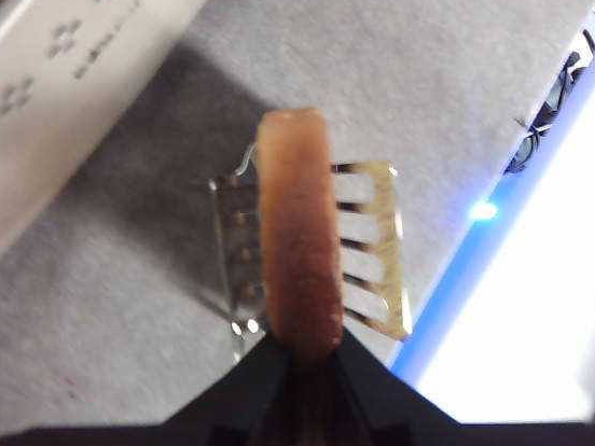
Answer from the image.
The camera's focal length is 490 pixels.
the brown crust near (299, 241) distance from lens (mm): 101
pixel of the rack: (375, 253)
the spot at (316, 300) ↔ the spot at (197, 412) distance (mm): 32
